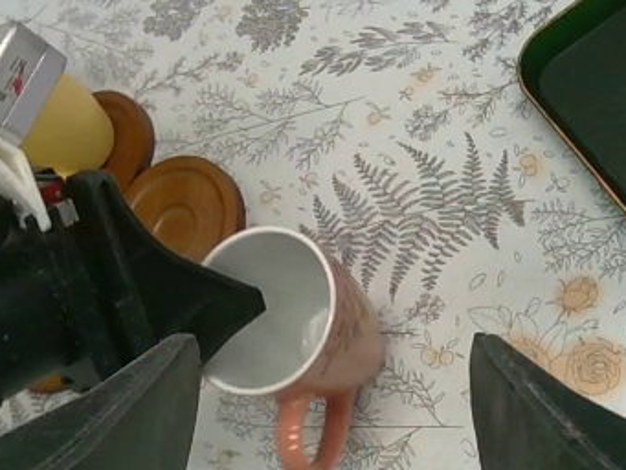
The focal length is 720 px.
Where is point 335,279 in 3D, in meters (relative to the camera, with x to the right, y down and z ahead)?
(0.010, 0.020, 0.325)

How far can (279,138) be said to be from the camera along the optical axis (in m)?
0.49

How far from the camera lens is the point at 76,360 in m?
0.29

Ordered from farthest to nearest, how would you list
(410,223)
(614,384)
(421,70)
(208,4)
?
(208,4) > (421,70) > (410,223) > (614,384)

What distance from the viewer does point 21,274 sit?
275 mm

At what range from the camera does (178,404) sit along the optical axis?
12.8 centimetres

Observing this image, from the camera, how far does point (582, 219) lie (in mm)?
386

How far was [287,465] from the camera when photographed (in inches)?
13.19

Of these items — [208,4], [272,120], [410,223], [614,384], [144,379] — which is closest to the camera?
[144,379]

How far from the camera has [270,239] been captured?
13.91 inches

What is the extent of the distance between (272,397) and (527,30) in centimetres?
27.2

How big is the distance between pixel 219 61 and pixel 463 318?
0.904 feet

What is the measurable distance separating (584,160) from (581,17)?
3.68 inches

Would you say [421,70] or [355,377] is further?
[421,70]

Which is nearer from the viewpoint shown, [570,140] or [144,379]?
[144,379]

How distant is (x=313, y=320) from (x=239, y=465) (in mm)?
106

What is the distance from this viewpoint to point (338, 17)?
50.7cm

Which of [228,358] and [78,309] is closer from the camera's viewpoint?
[78,309]

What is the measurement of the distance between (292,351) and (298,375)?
7.3 cm

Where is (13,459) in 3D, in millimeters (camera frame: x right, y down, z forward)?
(-34, 26, 83)

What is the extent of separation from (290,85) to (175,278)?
231mm

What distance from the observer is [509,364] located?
0.12 m

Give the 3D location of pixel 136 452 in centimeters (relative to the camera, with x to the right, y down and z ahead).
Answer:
(-2.5, 3.1, 10.3)
